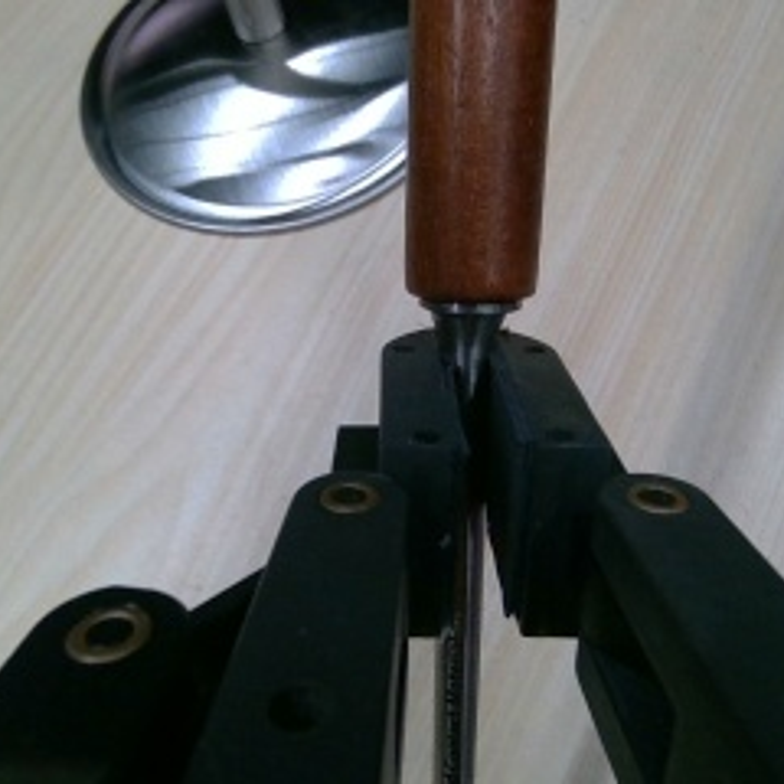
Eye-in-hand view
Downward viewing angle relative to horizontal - 67 deg
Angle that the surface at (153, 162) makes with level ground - 5 deg
